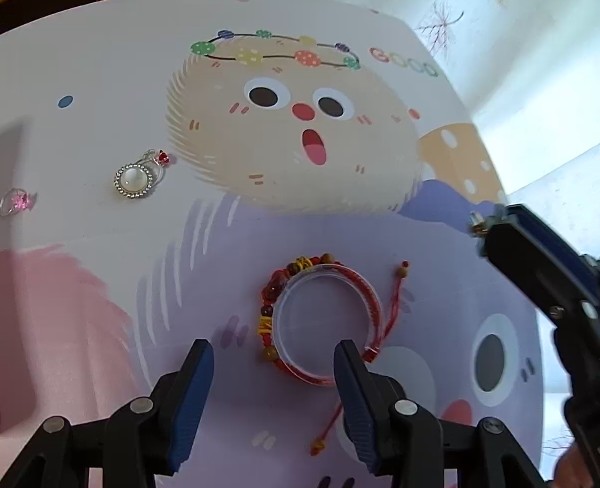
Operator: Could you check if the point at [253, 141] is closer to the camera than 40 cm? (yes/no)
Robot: yes
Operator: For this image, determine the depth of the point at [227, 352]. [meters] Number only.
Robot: 0.129
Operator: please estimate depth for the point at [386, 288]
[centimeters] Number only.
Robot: 16.4
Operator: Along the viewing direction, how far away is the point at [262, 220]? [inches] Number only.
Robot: 6.0
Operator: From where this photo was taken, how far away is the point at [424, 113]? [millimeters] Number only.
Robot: 227
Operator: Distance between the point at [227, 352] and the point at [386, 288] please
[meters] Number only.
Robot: 0.091
